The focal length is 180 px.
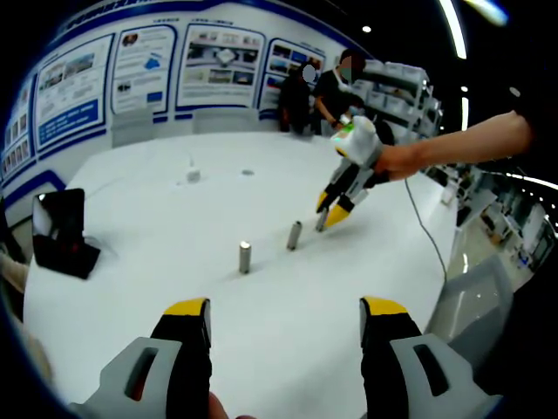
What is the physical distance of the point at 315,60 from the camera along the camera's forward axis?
1.948m

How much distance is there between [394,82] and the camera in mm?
1721

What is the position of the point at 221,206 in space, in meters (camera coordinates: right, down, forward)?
(-0.131, -0.016, 0.389)

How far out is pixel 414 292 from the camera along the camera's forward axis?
0.268 meters

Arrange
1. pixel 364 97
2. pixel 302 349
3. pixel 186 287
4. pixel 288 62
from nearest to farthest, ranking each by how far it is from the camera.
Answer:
pixel 302 349, pixel 186 287, pixel 288 62, pixel 364 97

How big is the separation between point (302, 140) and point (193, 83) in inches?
57.46

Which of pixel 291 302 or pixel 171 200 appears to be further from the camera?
pixel 171 200

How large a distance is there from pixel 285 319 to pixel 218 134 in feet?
3.174

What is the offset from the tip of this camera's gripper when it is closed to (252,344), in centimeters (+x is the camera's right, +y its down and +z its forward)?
(-3.9, 9.6, 6.3)

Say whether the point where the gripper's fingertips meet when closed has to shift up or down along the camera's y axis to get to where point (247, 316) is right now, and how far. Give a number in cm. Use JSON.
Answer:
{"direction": "down", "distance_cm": 7.3}

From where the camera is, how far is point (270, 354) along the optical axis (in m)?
0.171

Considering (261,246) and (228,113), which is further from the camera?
(228,113)

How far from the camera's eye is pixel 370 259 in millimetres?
331

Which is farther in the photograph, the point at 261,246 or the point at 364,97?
the point at 364,97

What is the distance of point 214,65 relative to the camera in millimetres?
1415

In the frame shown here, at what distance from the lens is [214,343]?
0.168 m

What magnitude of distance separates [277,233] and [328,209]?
0.110 meters

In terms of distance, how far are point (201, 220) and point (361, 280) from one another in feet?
1.042

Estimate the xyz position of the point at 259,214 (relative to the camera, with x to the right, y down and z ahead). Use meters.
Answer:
(-0.048, 0.001, 0.391)

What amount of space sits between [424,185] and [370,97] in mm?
1909

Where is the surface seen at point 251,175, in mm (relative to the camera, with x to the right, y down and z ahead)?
(-92, -116, 542)

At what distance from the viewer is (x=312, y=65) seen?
1.983m

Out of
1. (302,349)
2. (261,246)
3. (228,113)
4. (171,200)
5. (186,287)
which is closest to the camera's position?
(302,349)

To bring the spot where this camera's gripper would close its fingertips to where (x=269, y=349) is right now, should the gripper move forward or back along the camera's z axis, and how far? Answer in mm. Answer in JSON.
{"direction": "forward", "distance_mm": 61}

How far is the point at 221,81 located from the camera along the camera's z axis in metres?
1.599

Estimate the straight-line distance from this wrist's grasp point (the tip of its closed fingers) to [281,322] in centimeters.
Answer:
12.5

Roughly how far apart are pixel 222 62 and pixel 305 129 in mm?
1428
